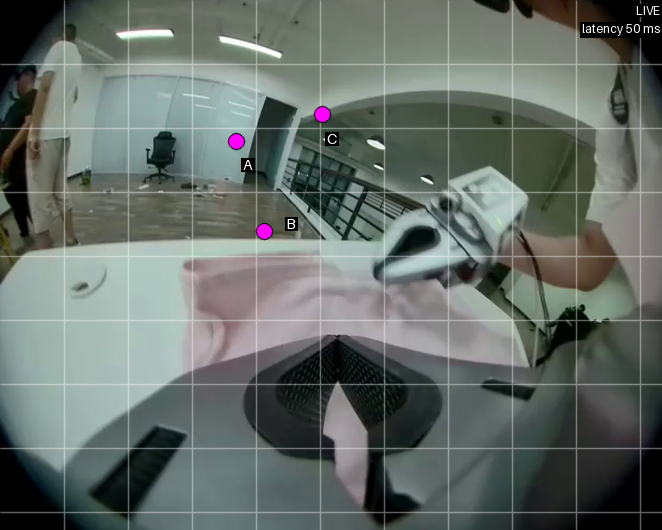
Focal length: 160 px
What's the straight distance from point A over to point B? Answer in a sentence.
Taking depth into account, point A and point B are 3.19 metres apart.
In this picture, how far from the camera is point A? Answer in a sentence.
Looking through the camera, point A is about 3.23 metres away.
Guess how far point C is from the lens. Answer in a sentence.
Seen from the camera, point C lies at a depth of 2.46 metres.
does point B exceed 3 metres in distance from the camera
No.
